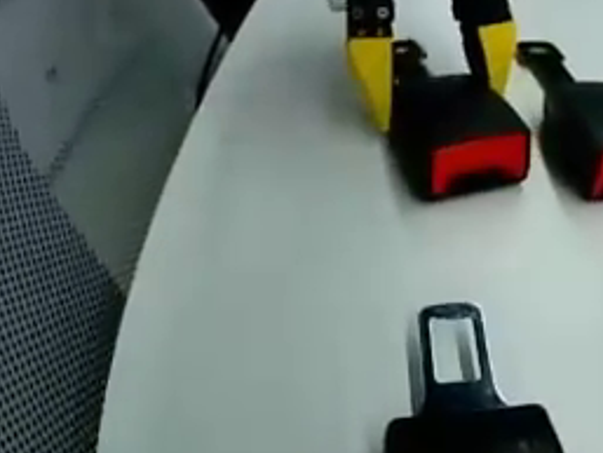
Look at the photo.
depth at point <437, 151> (mm): 196
range to point <500, 36> (mm): 225
estimated depth of point <200, 153> (mm): 278
